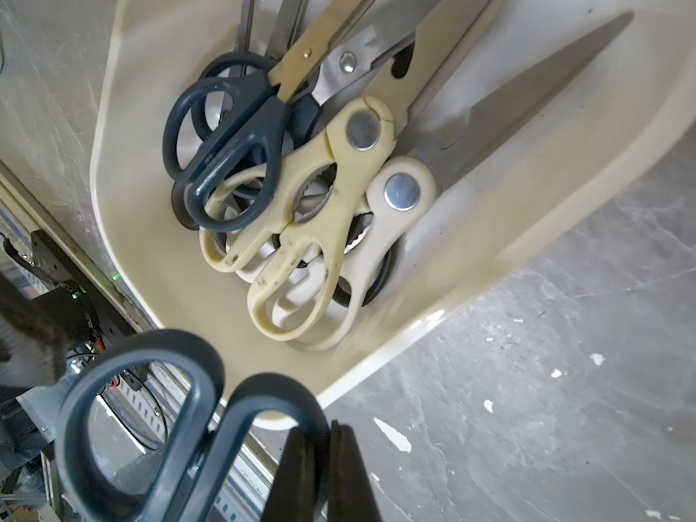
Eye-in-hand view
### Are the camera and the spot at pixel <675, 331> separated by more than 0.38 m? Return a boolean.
False

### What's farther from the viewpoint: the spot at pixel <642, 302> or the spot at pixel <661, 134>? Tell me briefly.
That would be the spot at pixel <642, 302>.

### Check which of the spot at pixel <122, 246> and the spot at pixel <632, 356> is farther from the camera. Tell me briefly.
The spot at pixel <122, 246> is the farther one.

